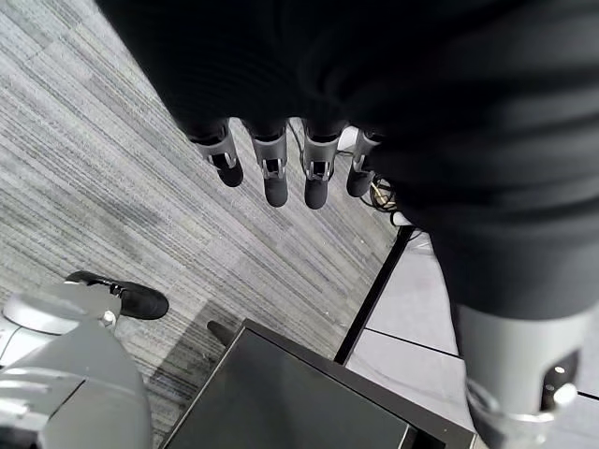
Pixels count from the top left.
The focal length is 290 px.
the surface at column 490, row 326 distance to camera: 71 millimeters
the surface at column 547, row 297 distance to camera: 61 millimeters
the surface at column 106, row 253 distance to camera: 579 millimeters
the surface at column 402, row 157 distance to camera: 60 millimeters
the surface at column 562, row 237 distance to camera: 54 millimeters
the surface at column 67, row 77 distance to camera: 543 millimeters
